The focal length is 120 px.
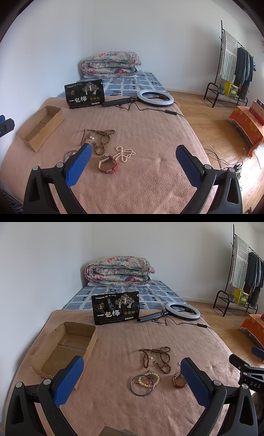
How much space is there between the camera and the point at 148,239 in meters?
1.290

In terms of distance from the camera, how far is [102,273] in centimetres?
109.4

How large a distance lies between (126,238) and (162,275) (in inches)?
31.08

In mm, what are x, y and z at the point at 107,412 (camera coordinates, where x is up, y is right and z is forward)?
(-221, -64, 246)

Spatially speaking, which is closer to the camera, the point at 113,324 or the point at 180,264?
the point at 113,324

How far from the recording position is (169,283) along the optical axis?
1.708 meters

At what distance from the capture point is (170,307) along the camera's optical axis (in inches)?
28.89

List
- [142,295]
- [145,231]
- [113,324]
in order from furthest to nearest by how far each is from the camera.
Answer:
[145,231]
[142,295]
[113,324]

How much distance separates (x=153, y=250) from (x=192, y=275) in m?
0.784

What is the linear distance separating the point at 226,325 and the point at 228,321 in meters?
0.206

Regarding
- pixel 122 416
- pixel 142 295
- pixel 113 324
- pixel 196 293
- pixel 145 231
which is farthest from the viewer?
pixel 196 293

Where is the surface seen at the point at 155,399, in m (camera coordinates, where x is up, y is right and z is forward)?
(-0.200, 0.067, 0.283)

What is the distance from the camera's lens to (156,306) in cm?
81.4

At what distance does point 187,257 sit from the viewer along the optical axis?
145.2cm

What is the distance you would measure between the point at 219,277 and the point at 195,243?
0.818 metres

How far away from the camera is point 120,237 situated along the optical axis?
1.246m

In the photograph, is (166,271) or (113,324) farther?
(166,271)

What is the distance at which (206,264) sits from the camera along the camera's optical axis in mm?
1495

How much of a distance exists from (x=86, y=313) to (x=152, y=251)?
4.573 ft

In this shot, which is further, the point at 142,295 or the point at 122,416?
the point at 142,295

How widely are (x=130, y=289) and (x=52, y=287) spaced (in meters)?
0.747

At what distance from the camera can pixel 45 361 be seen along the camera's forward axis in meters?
0.326

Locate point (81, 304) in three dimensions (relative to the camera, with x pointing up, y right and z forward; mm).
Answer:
(171, -369, 772)
